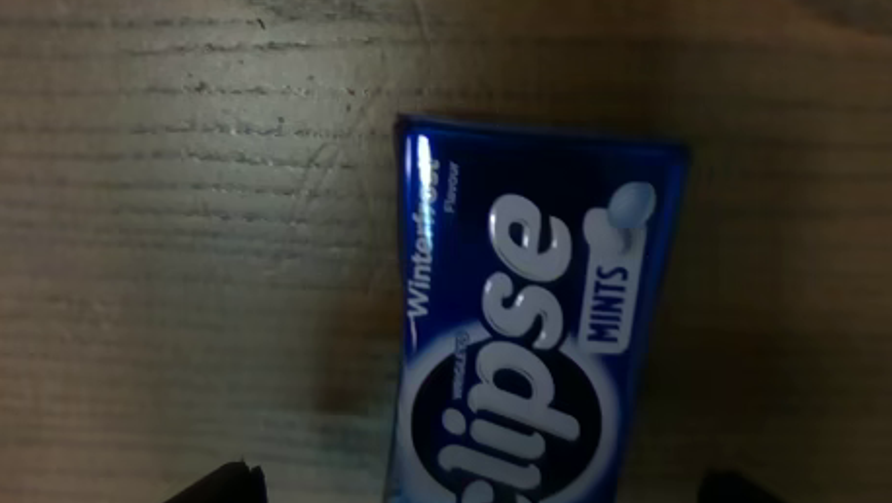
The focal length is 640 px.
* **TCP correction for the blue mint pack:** 6 millimeters to the right and 19 millimeters up
